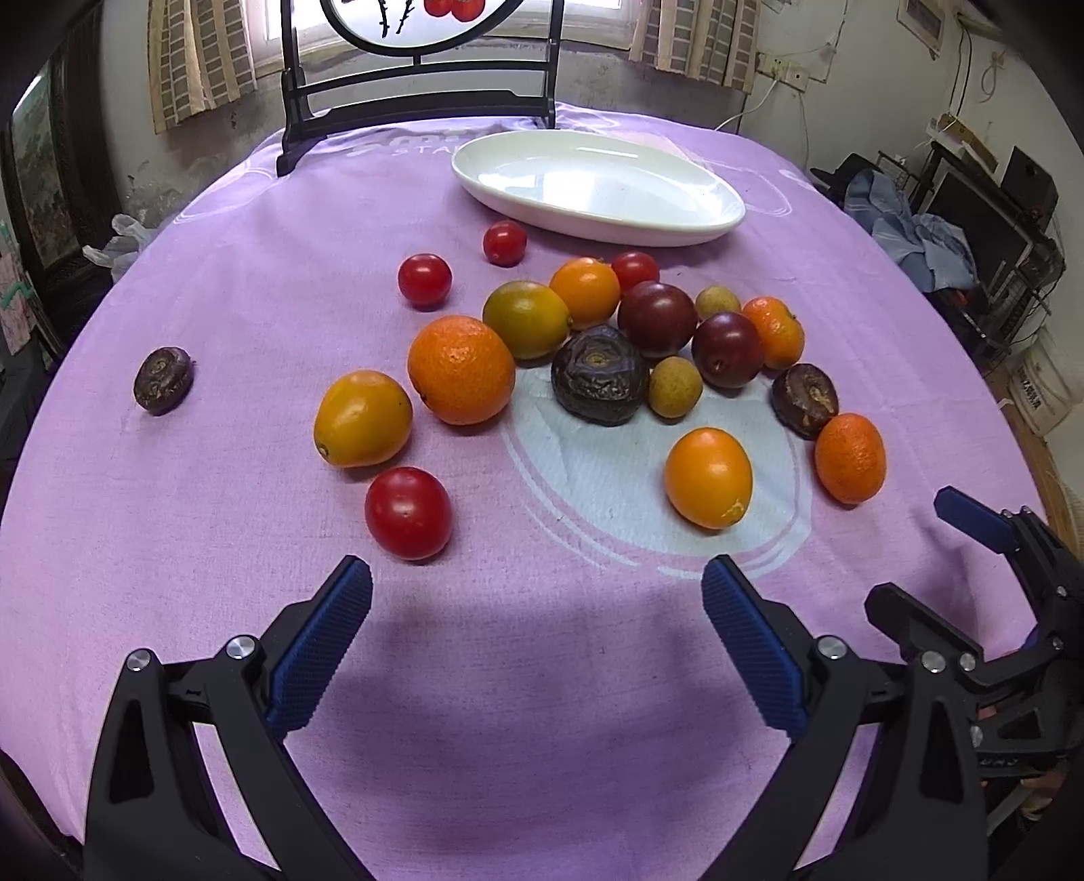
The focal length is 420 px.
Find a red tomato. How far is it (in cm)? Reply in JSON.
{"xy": [408, 506], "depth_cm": 12.9}
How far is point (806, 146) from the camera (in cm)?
86.9
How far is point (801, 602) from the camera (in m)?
0.140
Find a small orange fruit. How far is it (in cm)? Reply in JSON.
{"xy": [461, 368], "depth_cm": 15.2}
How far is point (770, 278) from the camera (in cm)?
27.8
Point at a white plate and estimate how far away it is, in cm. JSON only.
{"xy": [596, 188], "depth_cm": 32.2}
